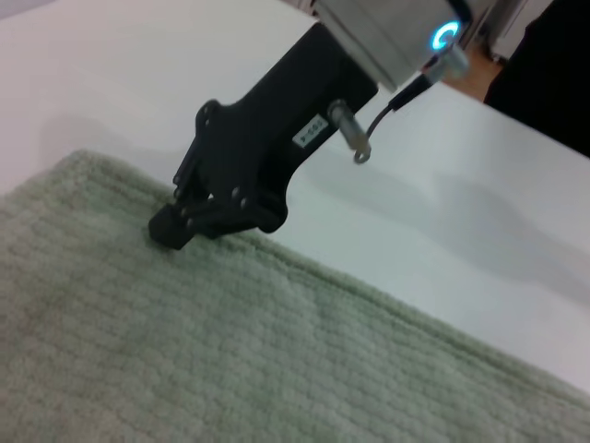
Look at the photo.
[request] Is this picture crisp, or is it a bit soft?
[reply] It is a bit soft and blurry, so fine details are hard to make out.
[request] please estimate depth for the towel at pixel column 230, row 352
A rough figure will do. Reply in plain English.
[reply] Roughly 265 mm from the viewpoint.
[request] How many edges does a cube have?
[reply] Twelve edges
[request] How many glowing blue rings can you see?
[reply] There is one glowing blue ring, near the top right.
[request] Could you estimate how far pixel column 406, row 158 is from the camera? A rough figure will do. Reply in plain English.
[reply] Roughly 464 mm from the viewpoint.
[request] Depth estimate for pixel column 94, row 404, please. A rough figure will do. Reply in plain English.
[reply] Depth: 226 mm.
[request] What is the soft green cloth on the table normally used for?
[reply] It looks like a towel, which is normally used for drying things.
